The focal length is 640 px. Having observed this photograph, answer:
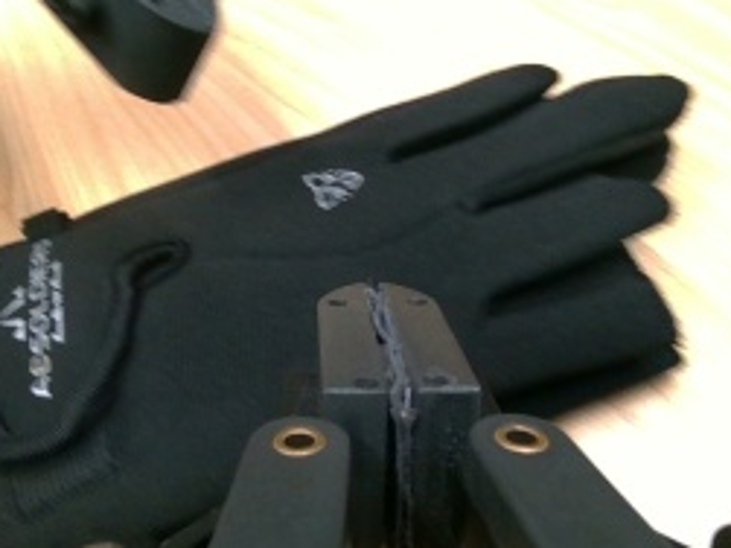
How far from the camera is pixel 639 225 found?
15.4 cm

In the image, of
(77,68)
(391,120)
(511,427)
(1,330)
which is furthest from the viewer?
(77,68)

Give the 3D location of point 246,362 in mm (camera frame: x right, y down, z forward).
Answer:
(-24, 18, 126)

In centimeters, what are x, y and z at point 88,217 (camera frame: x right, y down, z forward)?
(-8.6, -1.8, 19.1)

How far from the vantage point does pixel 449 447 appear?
0.228 feet

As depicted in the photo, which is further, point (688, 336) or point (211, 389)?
point (688, 336)

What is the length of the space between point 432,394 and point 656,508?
99 mm

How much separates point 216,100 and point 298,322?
131 millimetres

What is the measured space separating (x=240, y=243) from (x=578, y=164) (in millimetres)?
87

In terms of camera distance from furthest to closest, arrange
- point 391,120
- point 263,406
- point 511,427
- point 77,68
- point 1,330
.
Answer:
point 77,68, point 391,120, point 1,330, point 263,406, point 511,427

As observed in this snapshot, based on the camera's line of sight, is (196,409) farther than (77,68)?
No

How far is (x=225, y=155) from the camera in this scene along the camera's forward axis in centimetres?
21.3

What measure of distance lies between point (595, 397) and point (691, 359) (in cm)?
2.9

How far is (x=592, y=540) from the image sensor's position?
0.168 ft

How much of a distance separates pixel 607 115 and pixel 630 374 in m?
0.069

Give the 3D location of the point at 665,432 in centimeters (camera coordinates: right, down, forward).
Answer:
(7.0, 3.7, 15.2)

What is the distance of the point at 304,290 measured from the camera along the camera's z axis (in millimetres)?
135

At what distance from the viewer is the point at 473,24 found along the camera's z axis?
0.822 ft

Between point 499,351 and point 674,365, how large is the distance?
0.055 m

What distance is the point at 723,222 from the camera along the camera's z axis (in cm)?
18.8

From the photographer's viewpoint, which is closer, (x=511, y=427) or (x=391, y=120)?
(x=511, y=427)

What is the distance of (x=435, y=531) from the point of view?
2.80 inches

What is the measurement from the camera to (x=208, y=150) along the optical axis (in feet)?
0.706
